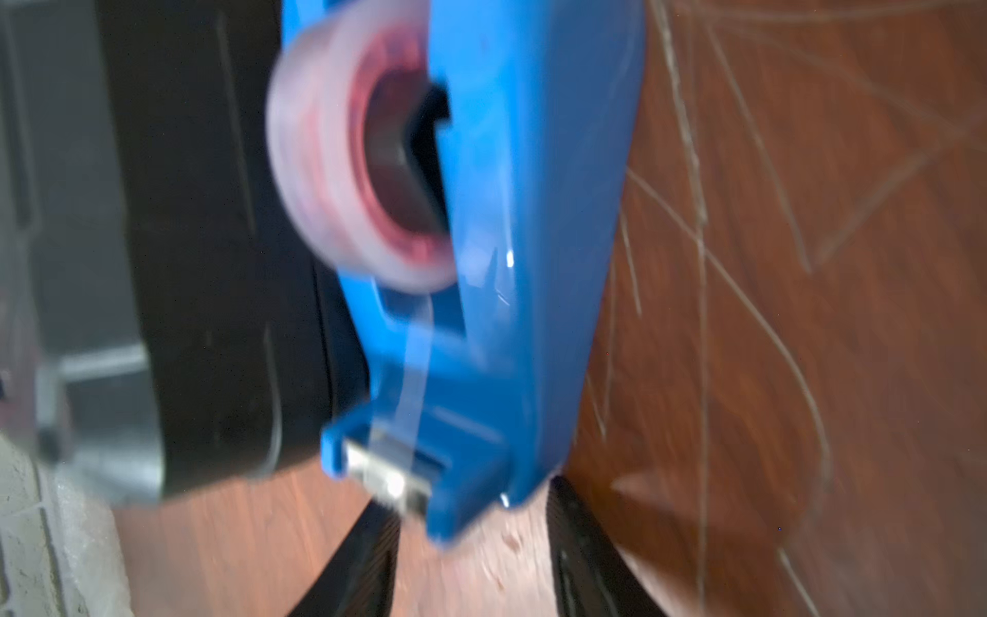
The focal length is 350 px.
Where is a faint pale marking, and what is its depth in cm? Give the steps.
Position in the image: (625, 234)
Endpoints: (621, 211), (640, 315)
Apparent size = √((640 − 621)² + (315 − 211)²) = 106 px
Actual size ≈ 2.3 cm
Depth = focal length × actual size / apparent size = 350 × 2.3 / 106 = 7.6 cm
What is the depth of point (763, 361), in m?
0.069
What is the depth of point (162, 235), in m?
0.061
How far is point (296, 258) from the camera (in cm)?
7.6
